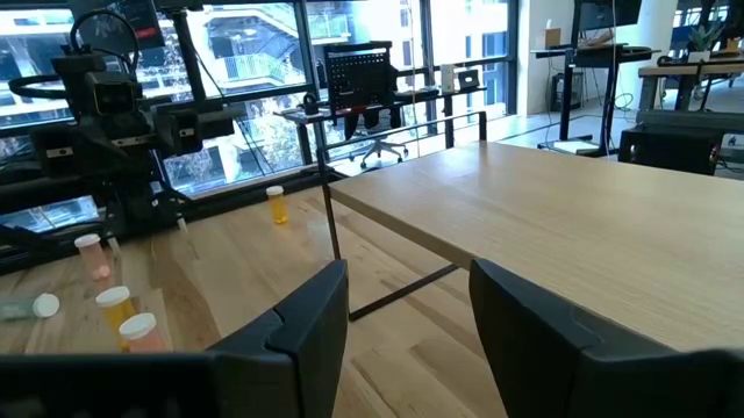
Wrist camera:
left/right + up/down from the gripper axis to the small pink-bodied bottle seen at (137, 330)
left 20.8 cm, down 14.4 cm
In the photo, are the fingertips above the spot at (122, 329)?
yes
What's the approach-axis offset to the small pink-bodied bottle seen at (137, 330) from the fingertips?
around 15.3 cm
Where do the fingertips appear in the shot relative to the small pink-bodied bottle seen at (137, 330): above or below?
above
